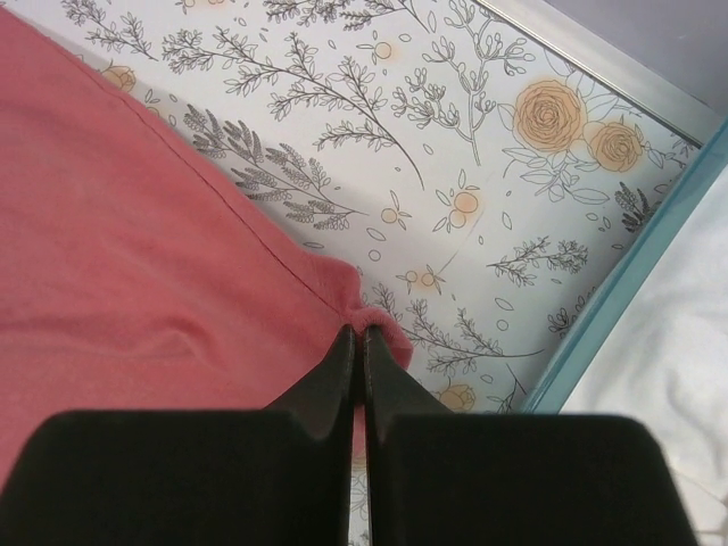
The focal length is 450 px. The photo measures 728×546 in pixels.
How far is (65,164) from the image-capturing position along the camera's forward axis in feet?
0.779

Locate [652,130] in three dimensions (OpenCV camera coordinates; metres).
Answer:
(0.159, -0.082, 0.244)

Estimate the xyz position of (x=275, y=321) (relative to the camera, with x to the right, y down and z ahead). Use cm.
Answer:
(-4.5, 2.2, 22.7)

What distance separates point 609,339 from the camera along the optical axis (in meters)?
0.218

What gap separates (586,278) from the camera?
0.800 feet

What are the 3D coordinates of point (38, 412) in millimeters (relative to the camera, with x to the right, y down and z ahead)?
(-176, 72, 238)

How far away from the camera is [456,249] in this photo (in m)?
0.243

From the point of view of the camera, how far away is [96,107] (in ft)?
0.771

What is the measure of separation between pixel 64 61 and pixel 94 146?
48 mm

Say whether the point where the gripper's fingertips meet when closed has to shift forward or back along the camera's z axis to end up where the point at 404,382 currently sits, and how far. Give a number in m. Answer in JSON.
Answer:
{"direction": "back", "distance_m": 0.054}

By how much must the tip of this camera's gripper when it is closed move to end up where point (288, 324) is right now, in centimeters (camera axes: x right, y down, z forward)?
(-3.7, 0.4, 7.7)

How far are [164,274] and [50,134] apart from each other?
3.91 inches

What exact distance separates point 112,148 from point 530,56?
231mm

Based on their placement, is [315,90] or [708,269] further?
[315,90]

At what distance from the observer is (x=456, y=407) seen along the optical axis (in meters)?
0.244

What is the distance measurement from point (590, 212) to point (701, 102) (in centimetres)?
8.6

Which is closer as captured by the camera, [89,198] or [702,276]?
[702,276]

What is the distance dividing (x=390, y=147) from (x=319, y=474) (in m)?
0.214

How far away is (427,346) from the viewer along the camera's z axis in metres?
0.244

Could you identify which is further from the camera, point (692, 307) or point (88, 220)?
point (88, 220)

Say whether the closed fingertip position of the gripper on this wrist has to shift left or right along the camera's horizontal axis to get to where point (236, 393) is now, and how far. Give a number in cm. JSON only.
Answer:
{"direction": "left", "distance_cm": 6.5}

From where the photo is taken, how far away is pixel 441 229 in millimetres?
243

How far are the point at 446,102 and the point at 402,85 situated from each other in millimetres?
26

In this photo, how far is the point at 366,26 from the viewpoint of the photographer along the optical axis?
0.242 meters

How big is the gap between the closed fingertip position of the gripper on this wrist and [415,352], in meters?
0.101
